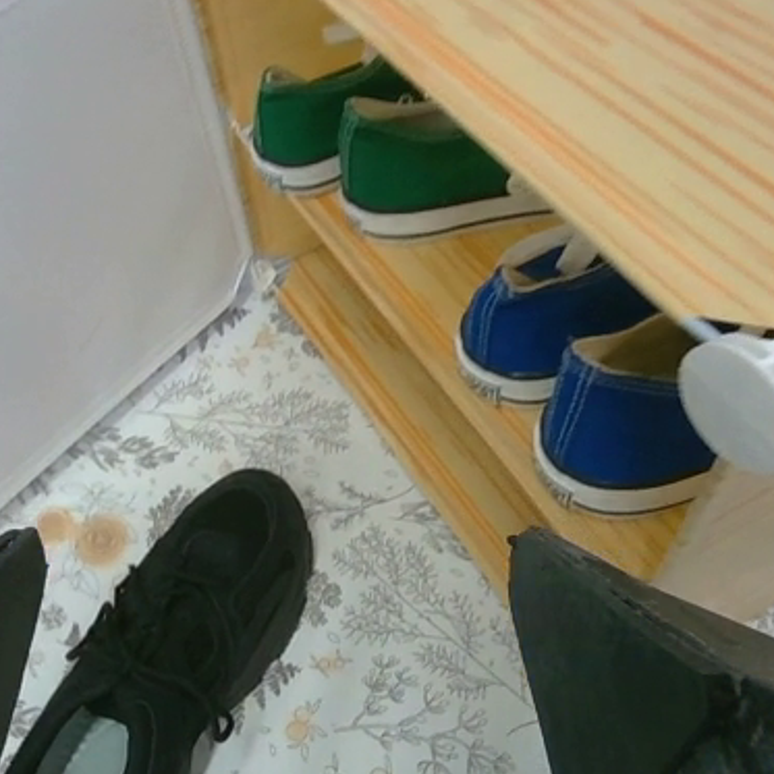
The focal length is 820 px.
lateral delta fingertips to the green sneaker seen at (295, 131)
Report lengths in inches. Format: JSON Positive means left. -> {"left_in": -0.4}
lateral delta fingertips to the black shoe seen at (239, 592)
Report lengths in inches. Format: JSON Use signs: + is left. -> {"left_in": 0.8}
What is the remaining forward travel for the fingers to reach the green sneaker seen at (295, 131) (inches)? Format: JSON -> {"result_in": 14.1}
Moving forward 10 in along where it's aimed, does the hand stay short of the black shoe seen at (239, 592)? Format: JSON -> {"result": false}
